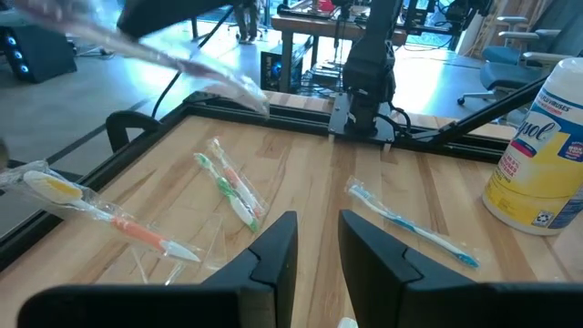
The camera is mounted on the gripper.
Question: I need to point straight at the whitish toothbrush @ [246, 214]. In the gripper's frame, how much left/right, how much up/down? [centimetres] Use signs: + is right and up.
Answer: (-7.4, -14.0)

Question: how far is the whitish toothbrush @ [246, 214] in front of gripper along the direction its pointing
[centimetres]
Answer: 25.5

